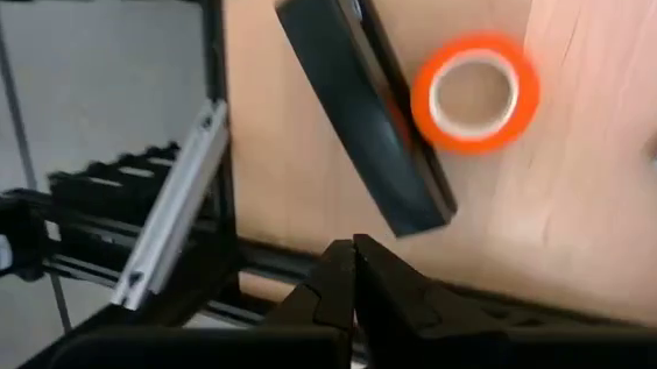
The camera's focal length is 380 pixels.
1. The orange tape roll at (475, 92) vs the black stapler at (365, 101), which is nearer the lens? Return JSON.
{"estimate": "black stapler"}
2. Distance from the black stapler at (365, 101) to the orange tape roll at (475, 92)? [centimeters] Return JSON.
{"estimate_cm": 7.1}
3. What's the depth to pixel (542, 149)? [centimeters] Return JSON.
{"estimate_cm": 20.8}
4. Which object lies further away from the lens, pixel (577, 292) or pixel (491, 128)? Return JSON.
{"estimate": "pixel (577, 292)"}
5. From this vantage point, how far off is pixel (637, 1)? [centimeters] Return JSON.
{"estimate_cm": 17.7}
